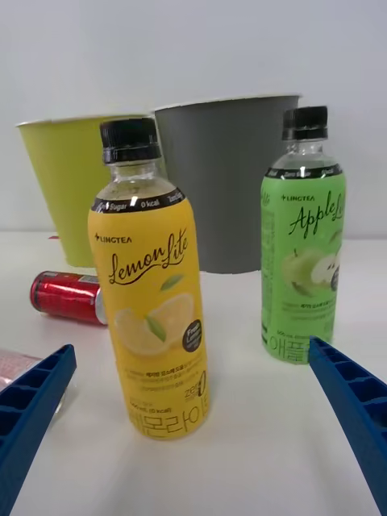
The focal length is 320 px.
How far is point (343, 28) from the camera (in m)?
0.437
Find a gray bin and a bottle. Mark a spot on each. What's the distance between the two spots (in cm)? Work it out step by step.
Gray bin: pixel (222, 160), depth ≈ 38.8 cm
Bottle: pixel (143, 240), depth ≈ 16.1 cm
Gap across the image ≈ 12.8 cm
Depth gap = 38.8 - 16.1 = 22.7 cm
Total distance = sqrt(gap across the image^2 + depth gap^2) = sqrt(12.8^2 + 22.7^2) = 26.1 cm
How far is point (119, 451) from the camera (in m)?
0.214
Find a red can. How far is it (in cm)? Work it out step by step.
Pixel: (64, 294)
Edges: (66, 317), (74, 273)
Apparent span = sqrt((74 - 66)^2 + (317 - 273)^2) = 45 px
Real span ≈ 5.1 cm
Distance from the camera = focal length * real span / apparent span = 320 * 5.1 / 45 = 36.3 cm
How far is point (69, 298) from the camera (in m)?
0.353
